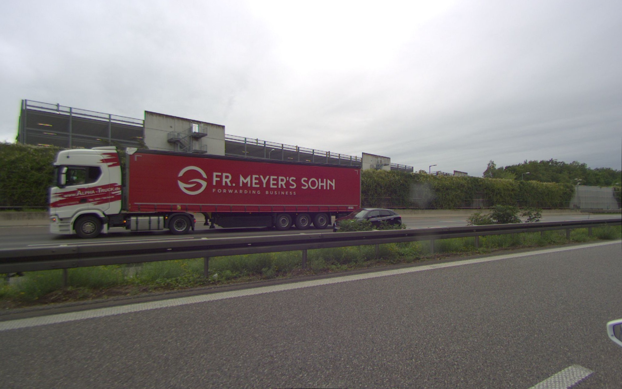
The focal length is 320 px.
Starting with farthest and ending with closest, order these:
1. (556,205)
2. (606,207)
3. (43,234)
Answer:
(606,207)
(556,205)
(43,234)

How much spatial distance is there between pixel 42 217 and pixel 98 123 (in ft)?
111

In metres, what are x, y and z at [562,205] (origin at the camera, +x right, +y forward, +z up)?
(42.76, 54.65, -1.36)

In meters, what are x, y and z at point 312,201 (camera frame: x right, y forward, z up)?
(-0.04, 19.70, -0.28)

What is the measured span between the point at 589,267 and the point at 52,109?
55706 millimetres

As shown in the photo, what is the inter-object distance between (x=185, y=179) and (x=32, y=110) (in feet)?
133

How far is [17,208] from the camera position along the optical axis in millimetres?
20056

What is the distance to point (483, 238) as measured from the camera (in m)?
10.3

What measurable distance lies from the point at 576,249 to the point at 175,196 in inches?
631

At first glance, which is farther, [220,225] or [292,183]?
[292,183]

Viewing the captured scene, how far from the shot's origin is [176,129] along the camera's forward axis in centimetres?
5361

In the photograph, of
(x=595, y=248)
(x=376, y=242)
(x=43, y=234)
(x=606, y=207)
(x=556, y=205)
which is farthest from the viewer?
(x=606, y=207)

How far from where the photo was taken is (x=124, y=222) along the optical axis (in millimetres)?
14675

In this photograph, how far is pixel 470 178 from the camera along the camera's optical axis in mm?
42590

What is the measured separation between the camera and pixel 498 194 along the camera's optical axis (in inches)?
1787

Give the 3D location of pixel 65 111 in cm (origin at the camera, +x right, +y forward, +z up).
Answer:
(-3383, 4347, 1122)

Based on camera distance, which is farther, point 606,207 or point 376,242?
point 606,207

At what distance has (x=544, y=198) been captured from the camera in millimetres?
50817

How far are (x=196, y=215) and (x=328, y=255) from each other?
36.1 feet

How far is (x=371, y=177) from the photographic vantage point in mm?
22059

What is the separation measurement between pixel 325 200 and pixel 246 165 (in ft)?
17.9

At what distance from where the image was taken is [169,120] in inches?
2083

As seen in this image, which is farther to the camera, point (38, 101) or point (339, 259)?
point (38, 101)
